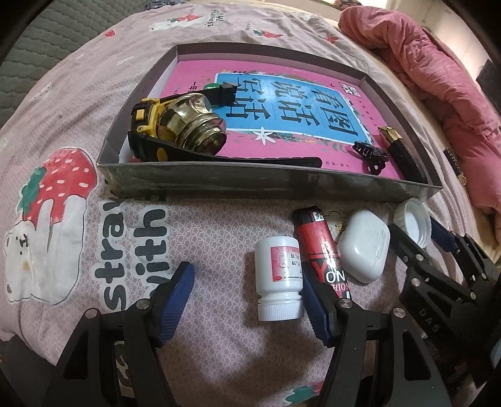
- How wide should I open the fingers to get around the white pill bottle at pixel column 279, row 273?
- approximately 2.6 cm
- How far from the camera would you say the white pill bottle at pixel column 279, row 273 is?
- approximately 9.7 cm
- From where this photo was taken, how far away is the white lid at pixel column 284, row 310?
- approximately 9.1 cm
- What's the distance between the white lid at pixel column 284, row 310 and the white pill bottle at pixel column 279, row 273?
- approximately 2.0 cm
